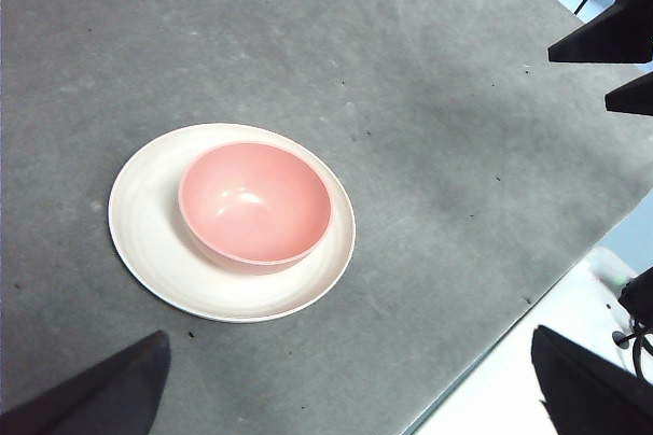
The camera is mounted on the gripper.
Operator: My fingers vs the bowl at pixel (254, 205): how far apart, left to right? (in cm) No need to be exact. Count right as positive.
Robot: -9
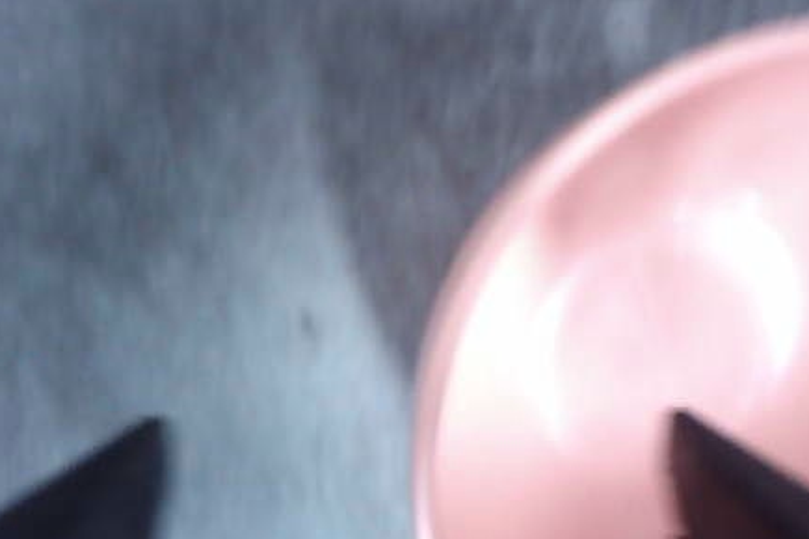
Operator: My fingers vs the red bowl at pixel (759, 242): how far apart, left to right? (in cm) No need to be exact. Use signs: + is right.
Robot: +7
